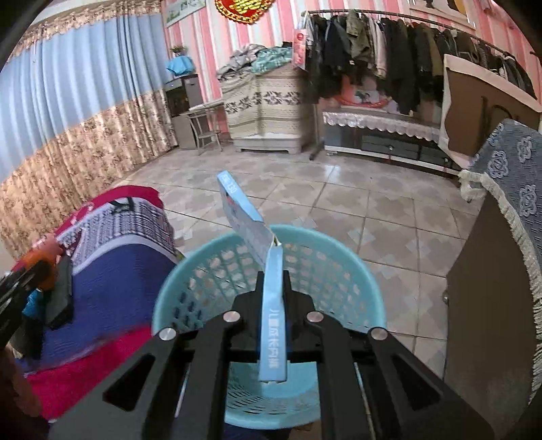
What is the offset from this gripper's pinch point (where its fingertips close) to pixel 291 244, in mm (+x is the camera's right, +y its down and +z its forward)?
(27, -5, 162)

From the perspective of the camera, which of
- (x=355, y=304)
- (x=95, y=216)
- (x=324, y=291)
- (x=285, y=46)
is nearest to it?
(x=355, y=304)

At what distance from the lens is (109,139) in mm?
1827

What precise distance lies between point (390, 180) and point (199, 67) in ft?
8.58

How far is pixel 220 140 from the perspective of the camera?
2.47 meters

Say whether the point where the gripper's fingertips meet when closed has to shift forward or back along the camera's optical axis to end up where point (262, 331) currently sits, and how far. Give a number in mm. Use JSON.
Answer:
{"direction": "back", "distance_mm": 60}

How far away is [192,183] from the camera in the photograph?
5.403 feet

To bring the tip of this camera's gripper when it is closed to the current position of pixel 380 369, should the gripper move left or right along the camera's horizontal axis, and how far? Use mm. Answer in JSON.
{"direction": "right", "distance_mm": 31}

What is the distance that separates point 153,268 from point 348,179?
4.488 ft

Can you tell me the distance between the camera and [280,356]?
0.199ft

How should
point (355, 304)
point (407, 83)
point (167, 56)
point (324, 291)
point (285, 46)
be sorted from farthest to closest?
point (167, 56), point (285, 46), point (407, 83), point (324, 291), point (355, 304)

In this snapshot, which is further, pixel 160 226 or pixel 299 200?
pixel 299 200

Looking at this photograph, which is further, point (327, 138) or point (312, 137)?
point (312, 137)

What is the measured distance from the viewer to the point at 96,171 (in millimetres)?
1792

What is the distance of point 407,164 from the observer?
4.761ft

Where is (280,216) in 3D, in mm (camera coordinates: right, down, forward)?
(51, -33, 1146)

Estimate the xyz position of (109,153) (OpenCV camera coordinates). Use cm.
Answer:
(-200.2, -84.5, 188.7)

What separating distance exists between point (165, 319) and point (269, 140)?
1.87 m

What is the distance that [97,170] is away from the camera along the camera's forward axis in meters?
1.81

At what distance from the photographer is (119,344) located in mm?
156

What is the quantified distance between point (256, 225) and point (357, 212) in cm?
108.0

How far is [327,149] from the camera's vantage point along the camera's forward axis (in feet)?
5.68

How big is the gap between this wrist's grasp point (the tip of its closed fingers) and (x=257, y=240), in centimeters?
2.7

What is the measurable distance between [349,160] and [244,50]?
4.678 feet

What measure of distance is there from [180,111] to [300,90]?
1.71 meters

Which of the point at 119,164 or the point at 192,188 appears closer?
the point at 192,188

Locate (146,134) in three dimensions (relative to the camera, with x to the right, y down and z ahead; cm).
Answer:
(-168.3, -117.9, 224.8)
